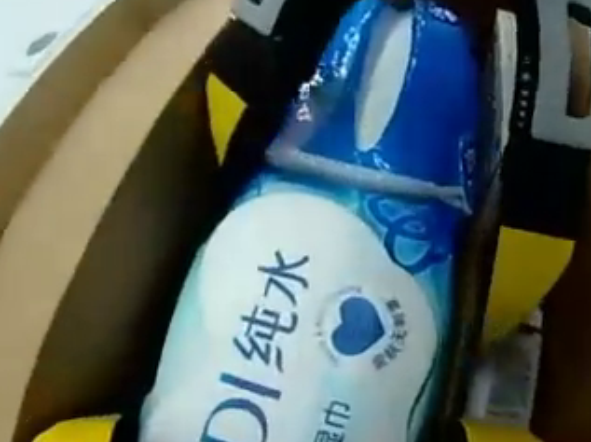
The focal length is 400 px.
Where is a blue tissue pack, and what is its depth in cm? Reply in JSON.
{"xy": [291, 400], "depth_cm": 9.9}
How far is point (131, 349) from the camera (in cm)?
12.0
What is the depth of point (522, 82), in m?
0.072
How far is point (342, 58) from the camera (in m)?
0.161
